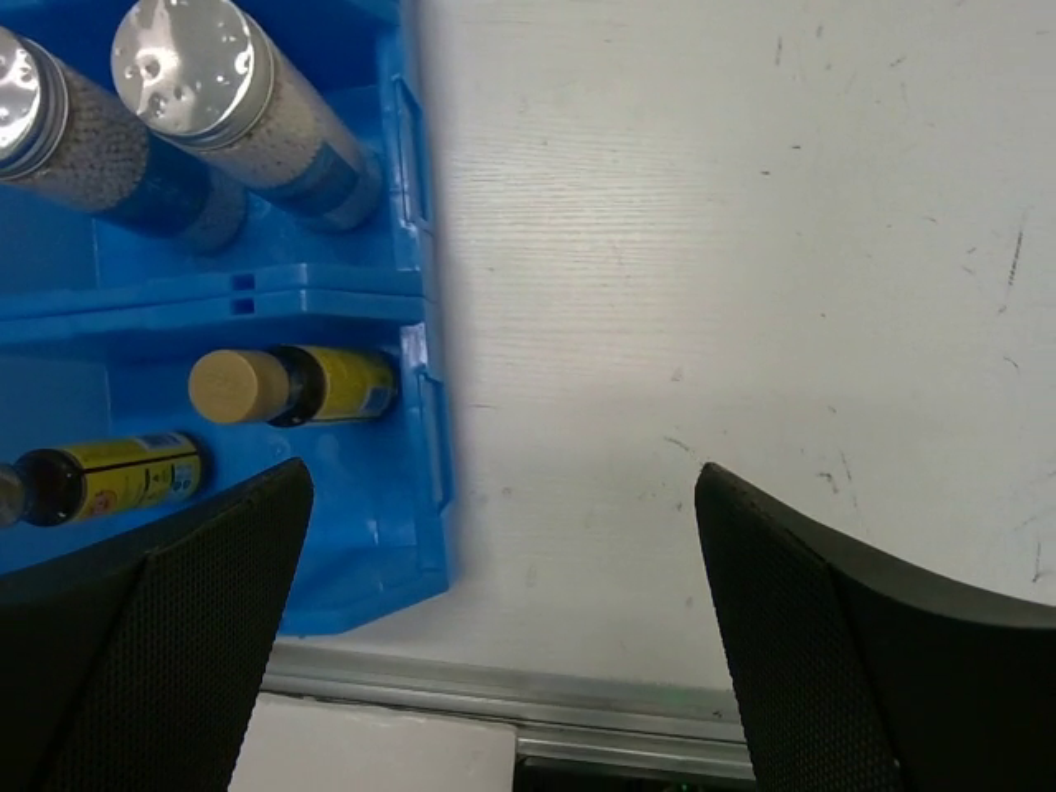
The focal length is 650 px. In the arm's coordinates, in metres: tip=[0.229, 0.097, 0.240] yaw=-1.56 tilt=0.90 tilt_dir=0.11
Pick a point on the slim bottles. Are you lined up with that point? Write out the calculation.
Slim bottles: pixel (104, 476)
Where the gripper would land if it went straight down: (566, 439)
Offset right in the image ≈ -0.219 m
Offset up in the image ≈ -0.019 m
Image right, in the arm's axes = (cos(yaw), sin(yaw)) = (cos(-1.56), sin(-1.56)) = (0.011, -1.000)
Image up, in the arm's axes = (-sin(yaw), cos(yaw)) = (1.000, 0.011)
Move = offset right · image right + offset up · image up = -0.219 · (0.011, -1.000) + (-0.019) · (1.000, 0.011) = (-0.021, 0.219) m
Target = tip + move = (0.229, 0.097) + (-0.021, 0.219) = (0.208, 0.316) m
Distance to move = √((-0.021)² + 0.219²) = 0.220 m
Lined up (within 0.02 m)? 0.220 ≥ 0.02, so no
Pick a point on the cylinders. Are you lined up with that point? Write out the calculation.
Cylinders: pixel (249, 113)
Where the gripper would land if it went straight down: (566, 439)
Offset right in the image ≈ -0.117 m
Offset up in the image ≈ 0.131 m
Image right, in the arm's axes = (cos(yaw), sin(yaw)) = (cos(-1.56), sin(-1.56)) = (0.011, -1.000)
Image up, in the arm's axes = (-sin(yaw), cos(yaw)) = (1.000, 0.011)
Move = offset right · image right + offset up · image up = -0.117 · (0.011, -1.000) + 0.131 · (1.000, 0.011) = (0.130, 0.118) m
Target = tip + move = (0.229, 0.097) + (0.130, 0.118) = (0.359, 0.215) m
Distance to move = √(0.130² + 0.118²) = 0.176 m
Lined up (within 0.02 m)? 0.176 ≥ 0.02, so no
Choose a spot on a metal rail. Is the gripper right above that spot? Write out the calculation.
Metal rail: pixel (497, 711)
Where the gripper would land if it went straight down: (566, 439)
Offset right in the image ≈ -0.040 m
Offset up in the image ≈ -0.166 m
Image right, in the arm's axes = (cos(yaw), sin(yaw)) = (cos(-1.56), sin(-1.56)) = (0.011, -1.000)
Image up, in the arm's axes = (-sin(yaw), cos(yaw)) = (1.000, 0.011)
Move = offset right · image right + offset up · image up = -0.040 · (0.011, -1.000) + (-0.166) · (1.000, 0.011) = (-0.166, 0.038) m
Target = tip + move = (0.229, 0.097) + (-0.166, 0.038) = (0.063, 0.135) m
Distance to move = √((-0.166)² + 0.038²) = 0.170 m
Lined up (within 0.02 m)? 0.170 ≥ 0.02, so no
